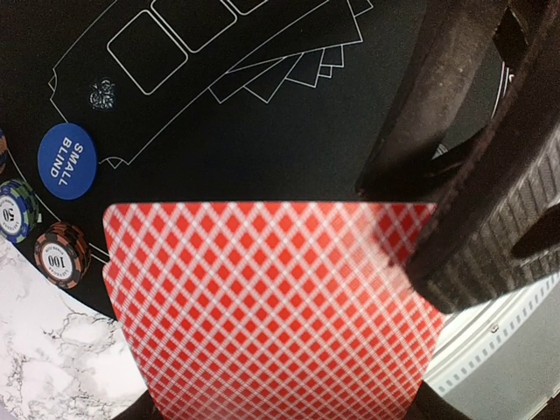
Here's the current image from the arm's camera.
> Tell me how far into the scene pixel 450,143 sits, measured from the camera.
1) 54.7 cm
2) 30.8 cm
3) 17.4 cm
3
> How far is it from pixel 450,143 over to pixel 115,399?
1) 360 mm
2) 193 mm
1
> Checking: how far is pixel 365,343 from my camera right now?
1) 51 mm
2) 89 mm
1
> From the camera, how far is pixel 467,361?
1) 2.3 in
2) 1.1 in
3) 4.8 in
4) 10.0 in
4
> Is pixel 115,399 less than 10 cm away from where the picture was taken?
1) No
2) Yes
1
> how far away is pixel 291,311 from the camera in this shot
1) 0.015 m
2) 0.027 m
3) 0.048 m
3
